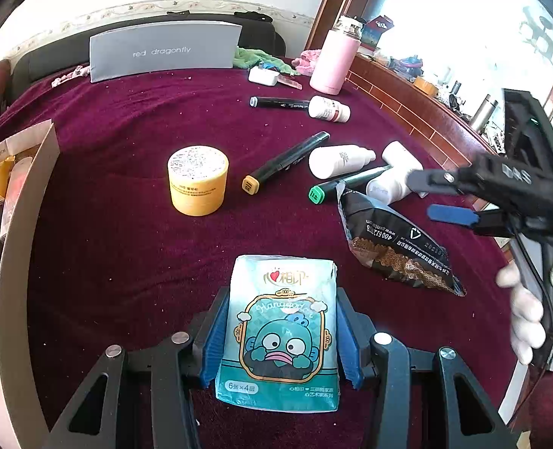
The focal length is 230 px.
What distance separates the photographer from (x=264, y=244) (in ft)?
0.492

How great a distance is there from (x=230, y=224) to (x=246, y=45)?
1.460 meters

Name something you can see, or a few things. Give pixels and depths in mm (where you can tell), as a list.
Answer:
- teal tissue pack (282, 313): 96 mm
- black snack bag (396, 240): 145 mm
- cardboard box (17, 214)
- pink flask (334, 62): 361 mm
- yellow jar (197, 180): 128 mm
- grey box (161, 51): 286 mm

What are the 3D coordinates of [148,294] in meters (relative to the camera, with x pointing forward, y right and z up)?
(0.108, -0.070, -0.037)

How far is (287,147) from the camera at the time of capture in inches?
9.22

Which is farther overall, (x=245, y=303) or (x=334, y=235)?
(x=334, y=235)

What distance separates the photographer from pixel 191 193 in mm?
133

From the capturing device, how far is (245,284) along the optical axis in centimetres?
10.5

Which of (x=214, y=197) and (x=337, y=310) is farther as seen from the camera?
(x=214, y=197)

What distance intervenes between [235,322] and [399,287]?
12.7cm

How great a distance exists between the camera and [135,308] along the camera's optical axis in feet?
0.333

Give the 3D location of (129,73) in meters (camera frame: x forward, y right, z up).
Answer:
(0.286, -0.262, 0.274)

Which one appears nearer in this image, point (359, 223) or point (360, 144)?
point (359, 223)

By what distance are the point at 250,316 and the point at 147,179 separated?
0.133 metres

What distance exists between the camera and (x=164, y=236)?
0.134m

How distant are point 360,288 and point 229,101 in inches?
10.79

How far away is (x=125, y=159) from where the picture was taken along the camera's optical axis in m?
0.167

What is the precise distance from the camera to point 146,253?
123 millimetres
